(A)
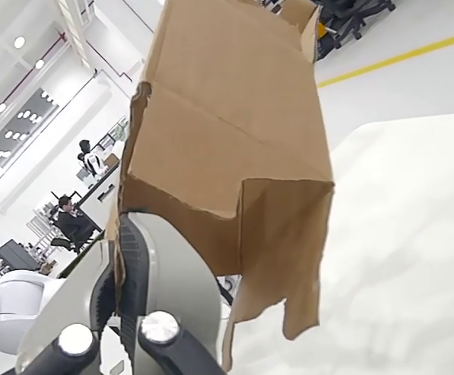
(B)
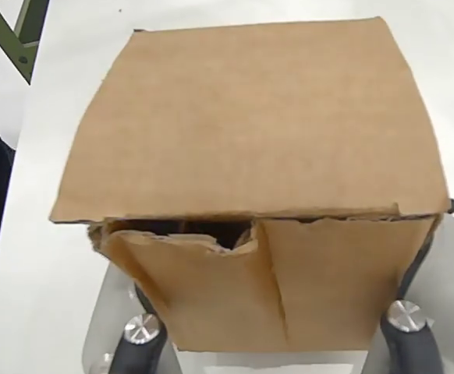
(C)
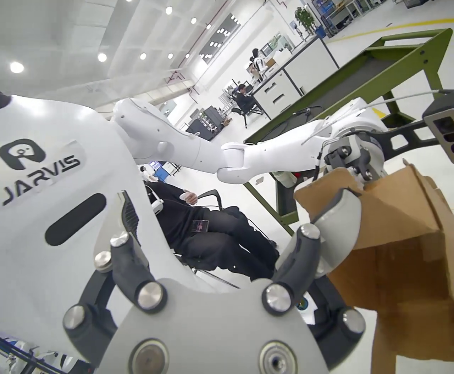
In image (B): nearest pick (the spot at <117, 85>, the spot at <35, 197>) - The spot at <117, 85>
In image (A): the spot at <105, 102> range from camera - 634 centimeters
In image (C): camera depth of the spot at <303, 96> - 78 centimeters
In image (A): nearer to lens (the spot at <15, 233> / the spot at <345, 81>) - The spot at <345, 81>
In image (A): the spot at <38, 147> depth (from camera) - 581 centimeters
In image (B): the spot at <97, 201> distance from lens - 8 centimeters
